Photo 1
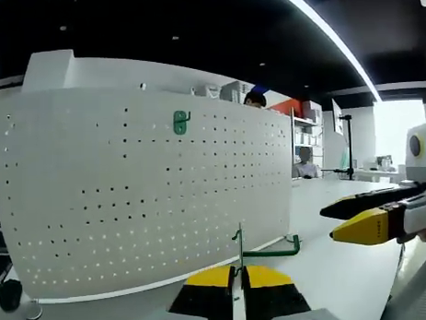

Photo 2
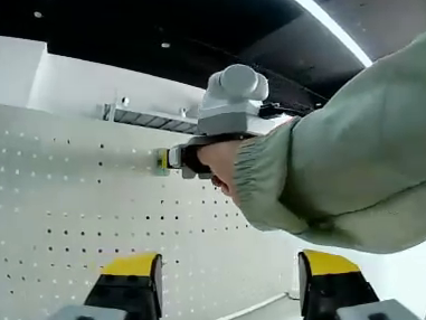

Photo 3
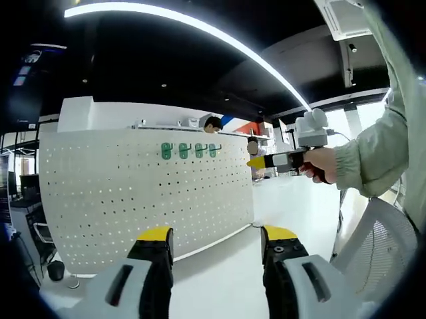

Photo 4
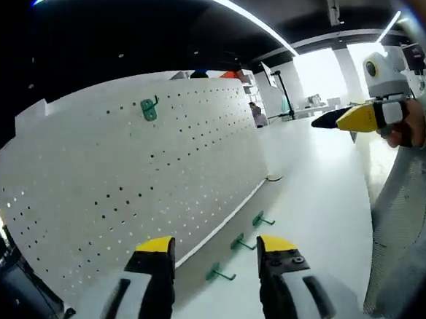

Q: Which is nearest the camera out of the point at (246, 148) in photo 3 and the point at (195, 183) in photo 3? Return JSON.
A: {"result": "point at (195, 183) in photo 3"}
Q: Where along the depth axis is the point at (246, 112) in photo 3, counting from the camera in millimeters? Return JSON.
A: {"result_mm": 4219}
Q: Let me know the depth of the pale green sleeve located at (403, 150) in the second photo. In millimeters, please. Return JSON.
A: {"result_mm": 87}
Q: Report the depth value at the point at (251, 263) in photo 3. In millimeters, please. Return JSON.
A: {"result_mm": 289}
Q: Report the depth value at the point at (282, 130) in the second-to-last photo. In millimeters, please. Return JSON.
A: {"result_mm": 1955}
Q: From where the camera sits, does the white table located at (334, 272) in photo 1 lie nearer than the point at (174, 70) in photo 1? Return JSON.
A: {"result": true}
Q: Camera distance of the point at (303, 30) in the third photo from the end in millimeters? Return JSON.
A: {"result_mm": 2476}
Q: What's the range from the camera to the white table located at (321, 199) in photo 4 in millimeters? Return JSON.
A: {"result_mm": 309}
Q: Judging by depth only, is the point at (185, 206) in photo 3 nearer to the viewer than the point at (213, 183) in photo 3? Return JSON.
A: {"result": true}
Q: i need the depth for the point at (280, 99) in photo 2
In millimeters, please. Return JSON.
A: {"result_mm": 4032}
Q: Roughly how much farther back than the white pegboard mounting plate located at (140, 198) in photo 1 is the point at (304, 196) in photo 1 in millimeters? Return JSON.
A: {"result_mm": 801}
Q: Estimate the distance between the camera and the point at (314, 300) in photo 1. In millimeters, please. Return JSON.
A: {"result_mm": 238}
